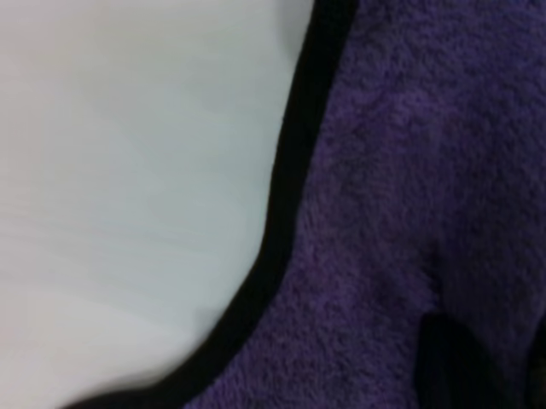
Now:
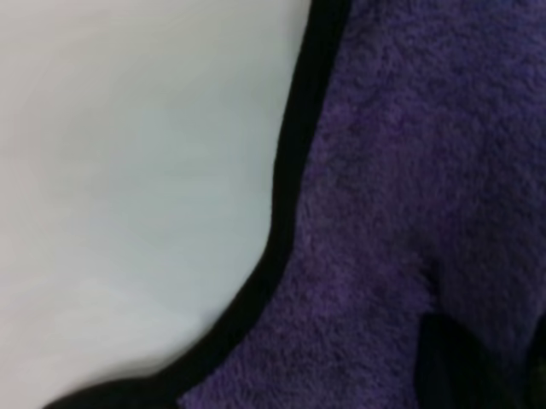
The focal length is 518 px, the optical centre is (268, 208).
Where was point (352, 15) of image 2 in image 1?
moved
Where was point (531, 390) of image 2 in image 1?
on the gripper
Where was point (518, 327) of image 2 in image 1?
on the gripper
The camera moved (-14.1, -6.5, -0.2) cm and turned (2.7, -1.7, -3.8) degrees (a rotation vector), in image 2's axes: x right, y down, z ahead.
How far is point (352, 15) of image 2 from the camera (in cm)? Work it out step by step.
Match in image 1: it moved, so can't triangulate
Depth by eye ≈ 12.1 cm
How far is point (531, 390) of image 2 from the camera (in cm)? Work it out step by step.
Match in image 1: it moves with the camera, so can't triangulate
Depth by eye ≈ 10.8 cm
